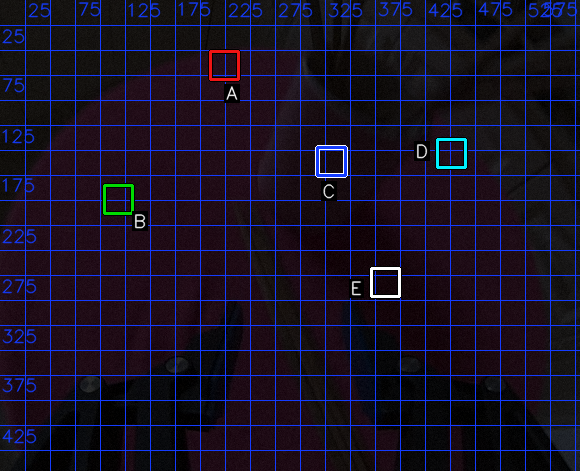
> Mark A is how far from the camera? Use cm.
26.6 cm
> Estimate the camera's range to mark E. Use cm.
21.3 cm
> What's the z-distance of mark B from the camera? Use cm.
17.7 cm
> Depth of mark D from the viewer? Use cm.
32.0 cm
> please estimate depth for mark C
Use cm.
15.0 cm
